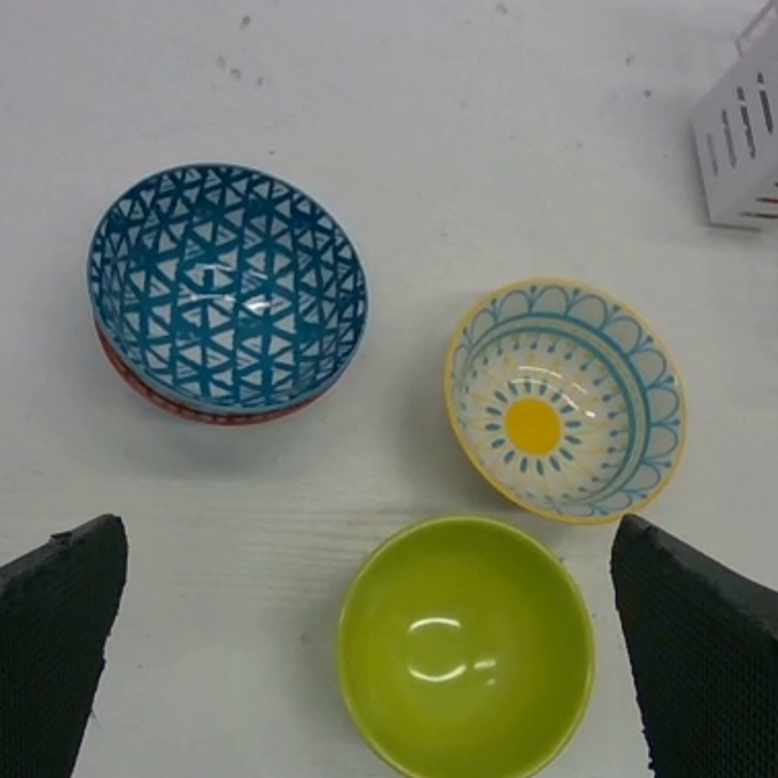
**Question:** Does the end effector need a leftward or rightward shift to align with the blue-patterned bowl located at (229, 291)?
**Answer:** Left

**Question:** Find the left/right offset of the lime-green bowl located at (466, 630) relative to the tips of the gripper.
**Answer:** Right by 3.7 cm

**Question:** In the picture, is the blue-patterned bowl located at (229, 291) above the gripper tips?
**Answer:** Yes

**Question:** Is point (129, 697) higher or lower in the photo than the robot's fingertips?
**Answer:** Lower

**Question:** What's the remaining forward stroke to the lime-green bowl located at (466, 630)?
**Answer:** 10.1 cm

